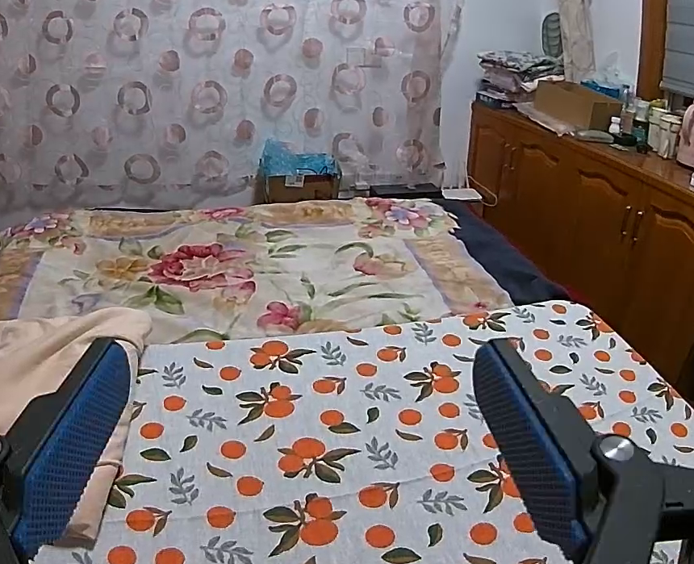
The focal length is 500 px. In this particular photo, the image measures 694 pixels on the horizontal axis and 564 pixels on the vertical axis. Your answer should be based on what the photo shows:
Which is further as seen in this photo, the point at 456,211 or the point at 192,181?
the point at 192,181

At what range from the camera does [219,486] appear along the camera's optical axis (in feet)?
1.163

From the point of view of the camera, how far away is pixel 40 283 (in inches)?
39.48

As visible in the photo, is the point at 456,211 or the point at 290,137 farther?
the point at 290,137

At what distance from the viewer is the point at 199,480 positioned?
357 millimetres

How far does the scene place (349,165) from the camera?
224.9cm

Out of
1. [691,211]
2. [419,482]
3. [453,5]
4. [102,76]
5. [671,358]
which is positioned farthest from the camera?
[453,5]

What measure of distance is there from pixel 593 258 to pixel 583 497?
5.948ft

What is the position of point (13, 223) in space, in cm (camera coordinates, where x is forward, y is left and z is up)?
(191.4, 153.0, 23.1)

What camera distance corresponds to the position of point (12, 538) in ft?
0.185

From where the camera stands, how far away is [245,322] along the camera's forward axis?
1.011 metres

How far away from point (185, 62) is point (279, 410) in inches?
72.72

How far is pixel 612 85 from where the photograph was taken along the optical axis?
1.786 metres

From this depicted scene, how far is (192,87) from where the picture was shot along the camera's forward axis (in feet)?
6.265

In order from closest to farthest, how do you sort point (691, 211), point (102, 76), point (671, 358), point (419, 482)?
point (419, 482) < point (691, 211) < point (671, 358) < point (102, 76)

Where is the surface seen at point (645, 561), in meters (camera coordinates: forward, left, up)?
(0.055, -0.045, -0.043)

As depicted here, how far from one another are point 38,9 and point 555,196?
2.258m

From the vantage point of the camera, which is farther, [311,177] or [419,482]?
[311,177]

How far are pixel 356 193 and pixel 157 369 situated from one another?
1.804 metres

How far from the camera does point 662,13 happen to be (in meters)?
1.520

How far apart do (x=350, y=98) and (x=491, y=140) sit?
695 mm

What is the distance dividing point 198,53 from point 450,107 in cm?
120.8

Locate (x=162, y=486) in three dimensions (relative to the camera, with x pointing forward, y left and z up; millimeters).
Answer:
(346, 138, -163)
